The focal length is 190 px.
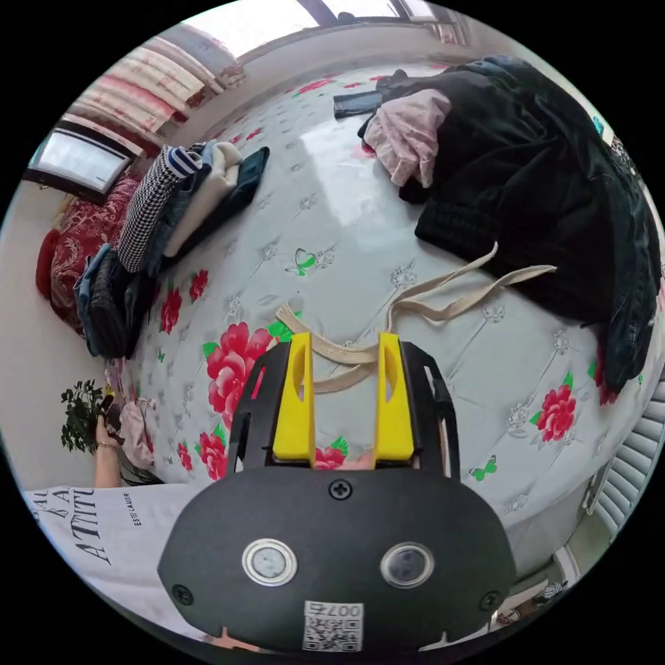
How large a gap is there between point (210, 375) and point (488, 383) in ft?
1.488

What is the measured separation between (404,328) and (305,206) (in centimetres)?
27.4

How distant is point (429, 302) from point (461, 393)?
0.377ft

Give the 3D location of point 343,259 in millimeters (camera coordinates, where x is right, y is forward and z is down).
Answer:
(13, 265, -113)

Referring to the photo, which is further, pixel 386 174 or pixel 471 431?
pixel 386 174

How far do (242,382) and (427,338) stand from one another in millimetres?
292

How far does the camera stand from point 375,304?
0.241 m

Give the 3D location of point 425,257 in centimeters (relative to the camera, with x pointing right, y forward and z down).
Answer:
(12.0, 22.6, -10.6)

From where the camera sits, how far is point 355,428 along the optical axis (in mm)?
230

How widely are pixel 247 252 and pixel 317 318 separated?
0.707 ft

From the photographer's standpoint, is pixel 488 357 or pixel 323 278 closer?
pixel 488 357

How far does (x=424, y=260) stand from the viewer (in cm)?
22.5

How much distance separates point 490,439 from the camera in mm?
171

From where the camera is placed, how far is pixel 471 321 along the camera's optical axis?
19.9 cm

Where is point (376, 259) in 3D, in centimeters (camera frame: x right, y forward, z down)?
(5.7, 24.8, -10.7)

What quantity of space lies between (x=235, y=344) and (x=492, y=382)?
39.1 cm

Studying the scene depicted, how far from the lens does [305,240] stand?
11.51 inches

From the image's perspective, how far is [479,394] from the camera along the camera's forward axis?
18.5 centimetres

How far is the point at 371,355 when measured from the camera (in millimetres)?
233

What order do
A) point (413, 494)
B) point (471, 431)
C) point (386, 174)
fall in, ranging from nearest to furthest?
point (413, 494) → point (471, 431) → point (386, 174)

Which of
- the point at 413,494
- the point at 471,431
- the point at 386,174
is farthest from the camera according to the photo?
the point at 386,174

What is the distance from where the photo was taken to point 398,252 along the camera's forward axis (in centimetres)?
23.9

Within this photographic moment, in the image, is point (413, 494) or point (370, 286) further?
point (370, 286)
